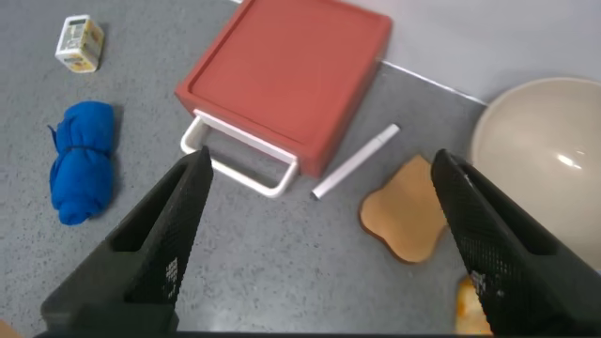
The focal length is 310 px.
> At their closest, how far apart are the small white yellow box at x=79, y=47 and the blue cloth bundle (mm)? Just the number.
89
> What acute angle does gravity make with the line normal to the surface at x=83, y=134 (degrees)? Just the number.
25
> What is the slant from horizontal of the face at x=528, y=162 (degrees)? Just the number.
16
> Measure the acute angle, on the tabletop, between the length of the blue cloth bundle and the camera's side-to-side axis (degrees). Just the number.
82
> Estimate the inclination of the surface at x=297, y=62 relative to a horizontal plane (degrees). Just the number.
0
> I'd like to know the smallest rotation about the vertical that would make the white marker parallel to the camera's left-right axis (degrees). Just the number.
40
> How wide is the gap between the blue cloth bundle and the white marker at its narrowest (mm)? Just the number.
264
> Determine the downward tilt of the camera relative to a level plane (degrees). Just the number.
70
